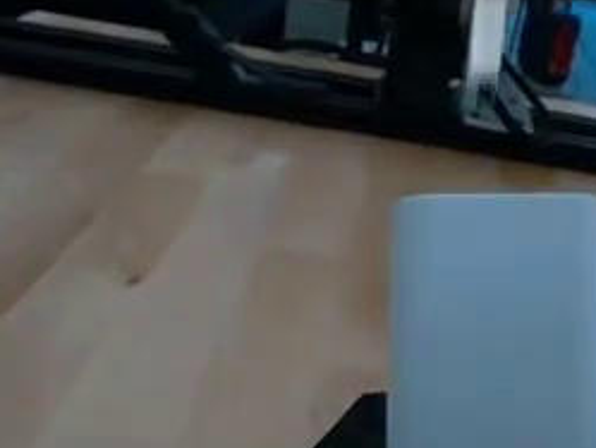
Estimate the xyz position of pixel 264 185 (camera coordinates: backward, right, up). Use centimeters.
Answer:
(-45.6, -1.7, 2.1)

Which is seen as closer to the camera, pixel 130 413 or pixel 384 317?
pixel 130 413

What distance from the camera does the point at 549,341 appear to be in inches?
3.13

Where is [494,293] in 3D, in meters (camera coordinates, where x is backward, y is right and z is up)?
(-0.082, 0.021, -0.007)

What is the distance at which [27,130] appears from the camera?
1.608ft

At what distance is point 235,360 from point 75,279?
87mm

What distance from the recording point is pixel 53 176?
440 millimetres

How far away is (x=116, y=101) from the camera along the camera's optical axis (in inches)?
21.81

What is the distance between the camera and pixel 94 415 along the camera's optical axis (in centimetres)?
27.2

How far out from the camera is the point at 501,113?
0.546 meters

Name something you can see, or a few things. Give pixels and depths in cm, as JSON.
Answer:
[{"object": "white block", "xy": [496, 413], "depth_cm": 7.8}]

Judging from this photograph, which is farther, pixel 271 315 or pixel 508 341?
pixel 271 315

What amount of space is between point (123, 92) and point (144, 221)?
0.191 meters

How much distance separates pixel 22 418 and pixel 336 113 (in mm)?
335

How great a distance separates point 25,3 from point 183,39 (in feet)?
1.160

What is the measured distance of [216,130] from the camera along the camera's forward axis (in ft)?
1.721

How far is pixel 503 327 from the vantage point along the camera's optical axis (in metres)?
0.081
